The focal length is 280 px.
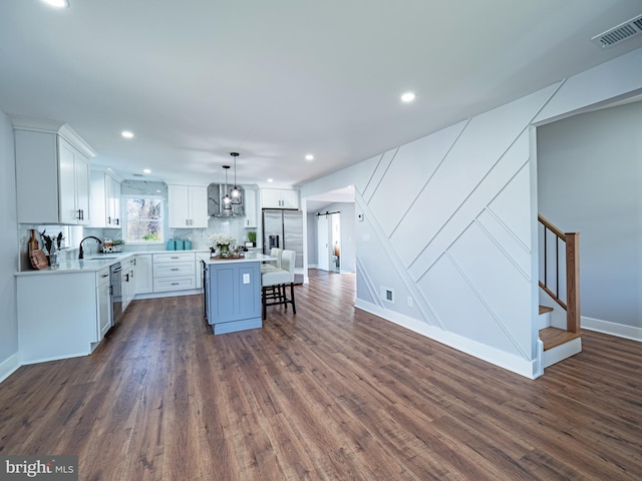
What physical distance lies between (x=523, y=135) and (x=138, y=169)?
5824 mm

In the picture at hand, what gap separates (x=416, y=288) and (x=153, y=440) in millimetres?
3114

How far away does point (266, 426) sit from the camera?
195 cm

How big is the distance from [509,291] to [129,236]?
690 centimetres

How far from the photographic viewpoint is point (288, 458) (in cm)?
166

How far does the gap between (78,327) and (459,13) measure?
14.4ft

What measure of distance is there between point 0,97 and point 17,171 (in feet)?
2.64

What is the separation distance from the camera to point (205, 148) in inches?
156

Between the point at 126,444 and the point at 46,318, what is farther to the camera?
the point at 46,318

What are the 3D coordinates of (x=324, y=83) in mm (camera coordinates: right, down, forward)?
(29, -1283, 2303)

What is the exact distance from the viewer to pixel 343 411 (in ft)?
6.89

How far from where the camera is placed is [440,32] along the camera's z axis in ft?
5.65

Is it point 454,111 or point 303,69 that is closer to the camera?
point 303,69

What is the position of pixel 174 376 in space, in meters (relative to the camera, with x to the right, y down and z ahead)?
(-1.38, 1.28, 2.64)

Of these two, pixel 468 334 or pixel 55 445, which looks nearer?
pixel 55 445

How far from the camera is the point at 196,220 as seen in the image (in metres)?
6.48

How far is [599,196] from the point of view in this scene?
3615mm

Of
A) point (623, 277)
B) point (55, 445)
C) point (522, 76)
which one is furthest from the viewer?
point (623, 277)

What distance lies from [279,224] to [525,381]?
18.9ft

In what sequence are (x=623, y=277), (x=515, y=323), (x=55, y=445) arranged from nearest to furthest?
(x=55, y=445)
(x=515, y=323)
(x=623, y=277)

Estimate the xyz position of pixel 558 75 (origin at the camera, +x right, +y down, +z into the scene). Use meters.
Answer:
(1.87, -1.30, 2.22)

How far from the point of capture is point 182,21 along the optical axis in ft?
5.29

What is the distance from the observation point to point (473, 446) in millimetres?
1733
